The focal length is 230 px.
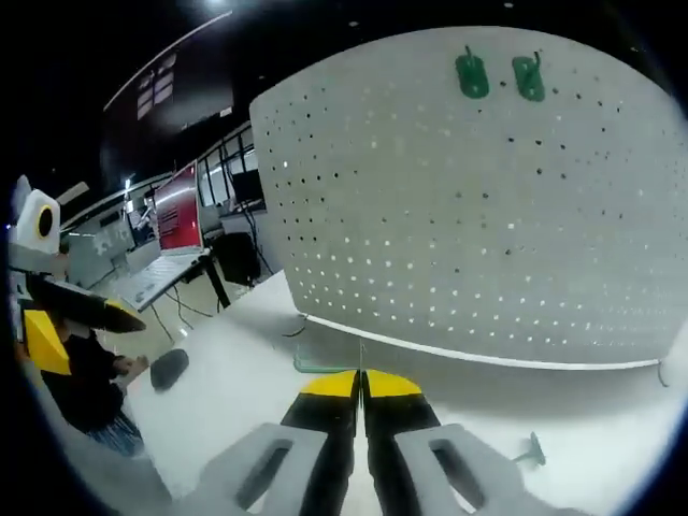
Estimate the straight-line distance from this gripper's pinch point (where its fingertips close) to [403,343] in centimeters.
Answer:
19.6

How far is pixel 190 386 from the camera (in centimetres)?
25.0

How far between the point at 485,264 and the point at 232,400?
35.2cm

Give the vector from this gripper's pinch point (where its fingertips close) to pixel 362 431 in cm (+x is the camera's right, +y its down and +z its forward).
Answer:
(-0.6, 12.2, 6.5)

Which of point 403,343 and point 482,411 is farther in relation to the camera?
point 403,343

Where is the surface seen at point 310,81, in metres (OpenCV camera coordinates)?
(-0.054, -0.210, 0.194)

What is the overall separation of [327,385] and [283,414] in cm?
20.2

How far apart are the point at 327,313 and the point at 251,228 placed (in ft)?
7.422

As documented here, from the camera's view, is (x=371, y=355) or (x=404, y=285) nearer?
(x=404, y=285)

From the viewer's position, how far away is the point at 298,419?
60 mm

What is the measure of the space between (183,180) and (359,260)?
578 millimetres

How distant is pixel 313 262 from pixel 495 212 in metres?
0.241

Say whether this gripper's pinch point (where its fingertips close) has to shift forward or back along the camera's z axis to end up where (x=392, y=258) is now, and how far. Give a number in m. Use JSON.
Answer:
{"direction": "forward", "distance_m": 0.123}

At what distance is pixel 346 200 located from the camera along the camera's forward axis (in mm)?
247

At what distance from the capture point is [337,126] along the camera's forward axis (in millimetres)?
209

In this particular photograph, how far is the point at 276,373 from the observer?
0.928 ft

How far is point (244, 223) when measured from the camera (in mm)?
2303

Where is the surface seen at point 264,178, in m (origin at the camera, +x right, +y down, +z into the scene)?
(-0.135, -0.125, 0.297)

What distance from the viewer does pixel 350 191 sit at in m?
0.239

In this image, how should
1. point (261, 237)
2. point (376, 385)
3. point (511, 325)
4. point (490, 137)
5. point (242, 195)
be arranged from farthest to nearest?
point (242, 195), point (261, 237), point (511, 325), point (490, 137), point (376, 385)

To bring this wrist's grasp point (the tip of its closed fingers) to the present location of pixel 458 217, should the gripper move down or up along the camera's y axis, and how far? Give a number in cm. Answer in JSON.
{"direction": "up", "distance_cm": 9.8}

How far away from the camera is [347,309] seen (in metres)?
0.327

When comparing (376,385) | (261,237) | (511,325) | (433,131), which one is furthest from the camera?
(261,237)

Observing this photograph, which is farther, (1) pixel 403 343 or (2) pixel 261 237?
(2) pixel 261 237

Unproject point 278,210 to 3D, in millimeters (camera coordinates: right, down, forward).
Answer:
(-113, -78, 309)

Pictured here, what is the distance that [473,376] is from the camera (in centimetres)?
22.9

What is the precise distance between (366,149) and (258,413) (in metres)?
0.329
